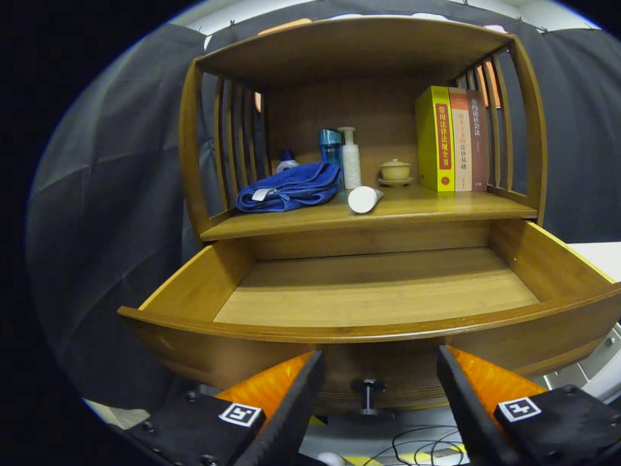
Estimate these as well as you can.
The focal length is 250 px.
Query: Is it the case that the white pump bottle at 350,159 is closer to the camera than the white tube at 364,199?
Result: no
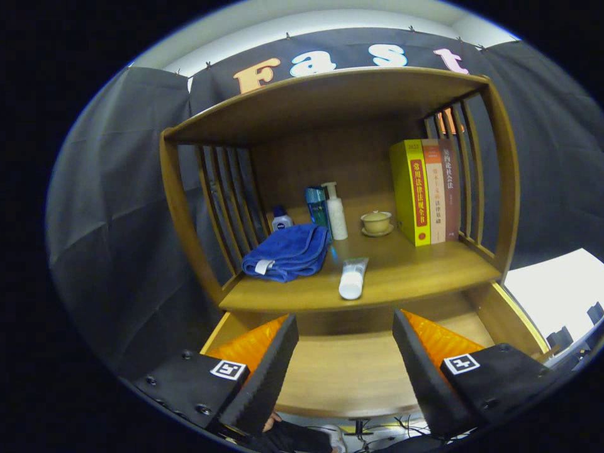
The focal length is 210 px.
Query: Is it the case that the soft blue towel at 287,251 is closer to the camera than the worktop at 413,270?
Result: no
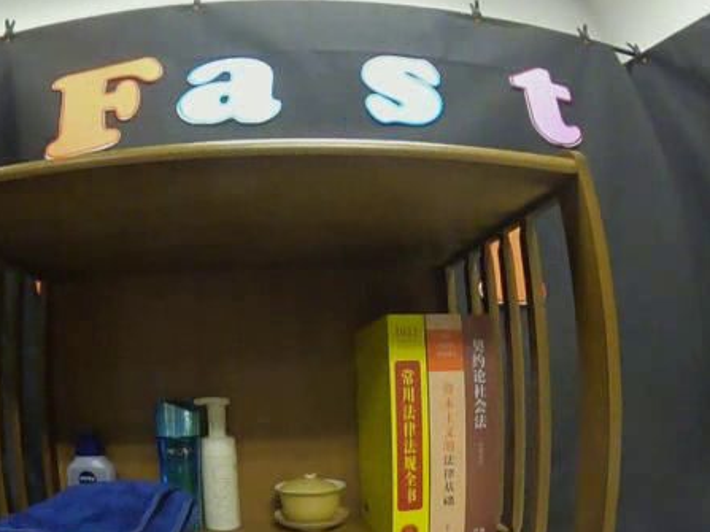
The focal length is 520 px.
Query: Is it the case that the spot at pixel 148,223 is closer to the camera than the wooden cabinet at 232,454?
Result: yes
